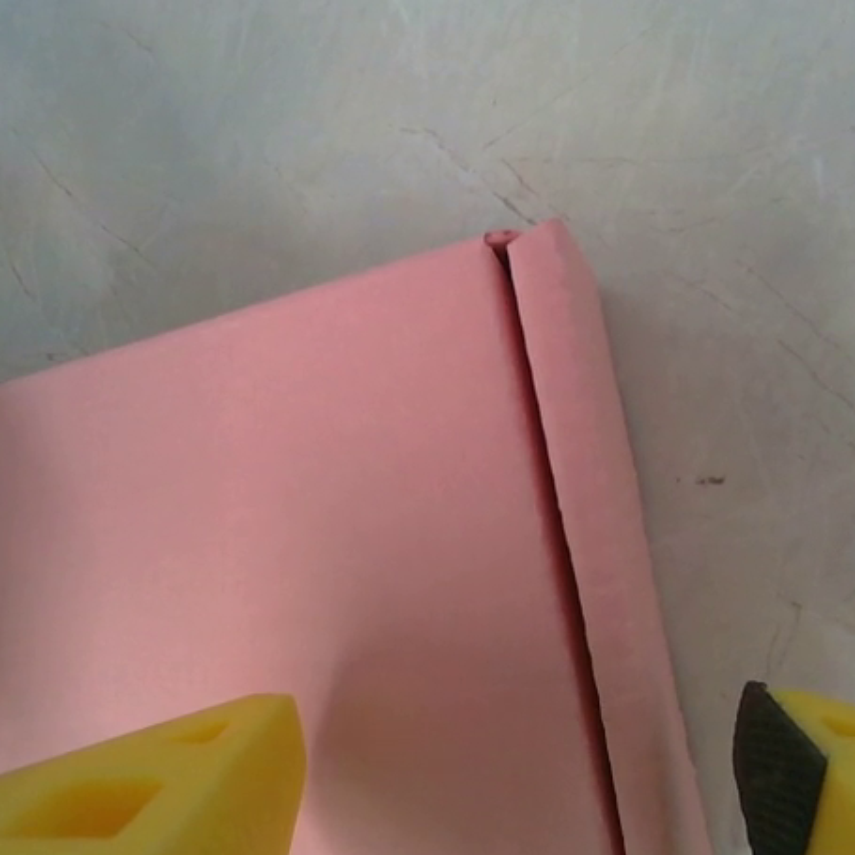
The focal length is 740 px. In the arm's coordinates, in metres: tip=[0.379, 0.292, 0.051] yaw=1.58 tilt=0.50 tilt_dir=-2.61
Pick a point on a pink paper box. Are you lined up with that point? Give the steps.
Pink paper box: at (350, 497)
Spot straight below the gripper: (521, 732)
Error right in the image: about -0.021 m
Error up in the image: about 0.030 m
Image right, in the arm's axes = (cos(yaw), sin(yaw)) = (cos(1.58), sin(1.58)) = (-0.009, 1.000)
Image up, in the arm's axes = (-sin(yaw), cos(yaw)) = (-1.000, -0.009)
Move = error right * image right + error up * image up = -0.021 * (-0.009, 1.000) + 0.030 * (-1.000, -0.009) = (-0.030, -0.021) m
New position = tip + move = (0.379, 0.292) + (-0.030, -0.021) = (0.349, 0.271) m
Distance to move = sqrt((-0.030)^2 + (-0.021)^2) = 0.037 m
Lined up (within 0.02 m)? 0.037 >= 0.02, so no
